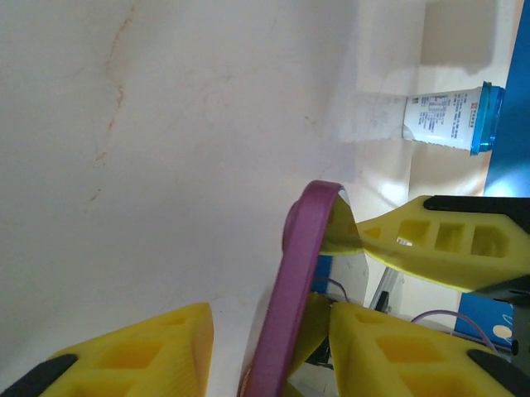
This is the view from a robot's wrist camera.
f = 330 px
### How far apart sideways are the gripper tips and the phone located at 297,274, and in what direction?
Right by 0.2 in

